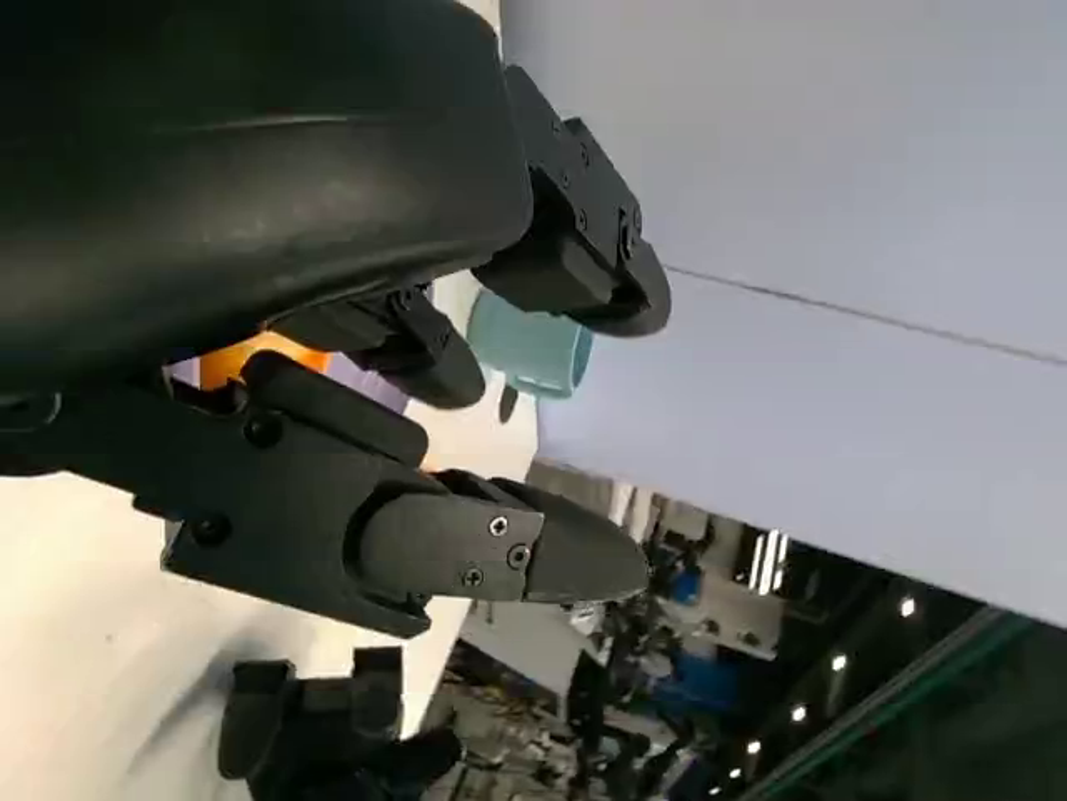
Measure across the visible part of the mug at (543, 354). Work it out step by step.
Actual span ≈ 10.6 cm
Edges: (469, 329), (586, 369)
Span in the image = sqrt((586 - 469)^2 + (369 - 329)^2) = 124 px
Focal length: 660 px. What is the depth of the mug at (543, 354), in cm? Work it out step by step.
Distance from the camera = focal length * actual span / span in the image = 660 * 10.6 / 124 = 56.4 cm
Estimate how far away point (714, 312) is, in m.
0.618
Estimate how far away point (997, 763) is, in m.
2.663
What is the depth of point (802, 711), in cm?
418.6
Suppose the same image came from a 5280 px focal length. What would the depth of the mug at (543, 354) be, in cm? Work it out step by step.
Distance from the camera = focal length * actual span / span in the image = 5280 * 10.6 / 124 = 451.4 cm
